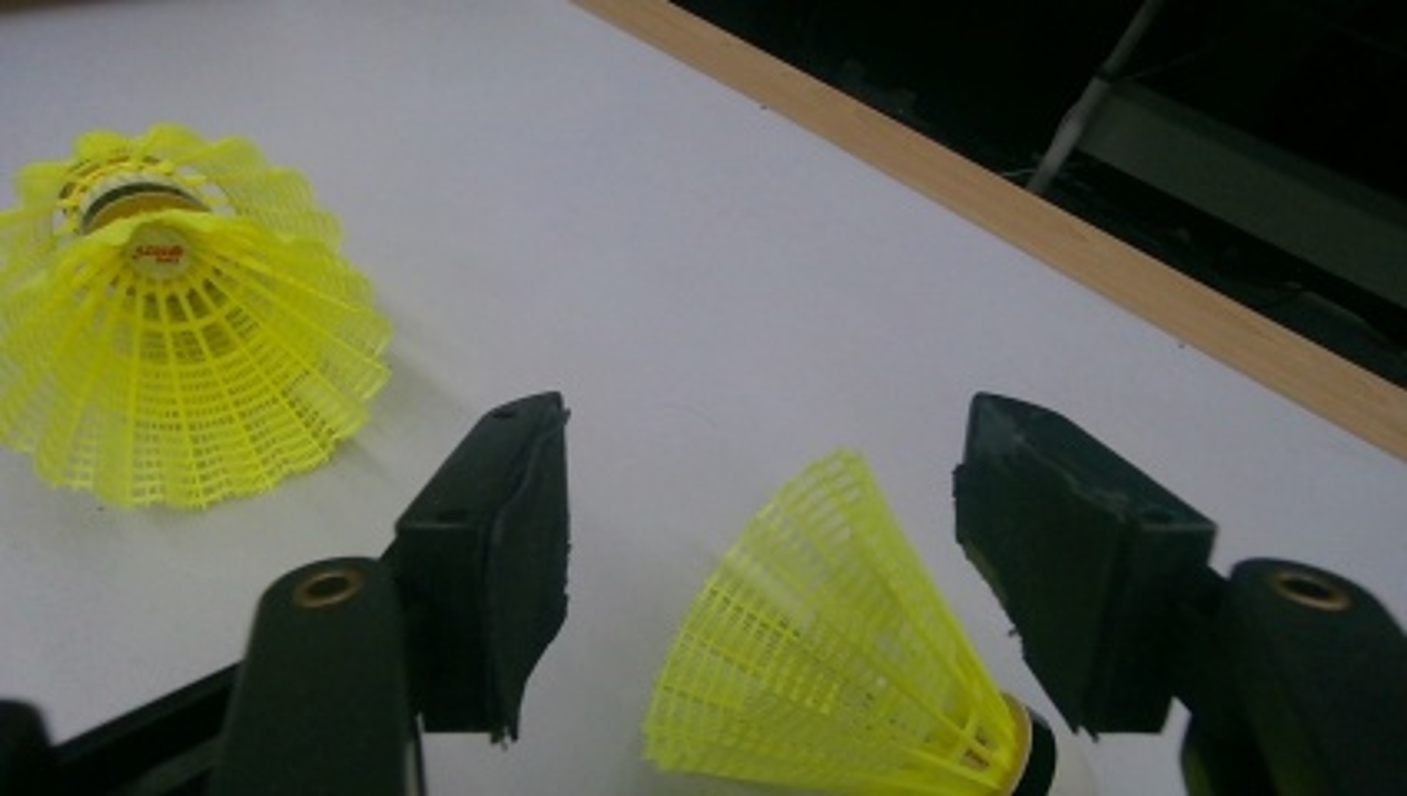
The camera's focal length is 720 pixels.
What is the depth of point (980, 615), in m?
0.175
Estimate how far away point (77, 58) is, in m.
0.244
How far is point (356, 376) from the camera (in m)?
0.163
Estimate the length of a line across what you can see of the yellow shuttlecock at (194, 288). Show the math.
Real size: about 7.6 cm
Edges: (194, 134), (194, 505)
Size in pixels = 505 - 134 = 371 px
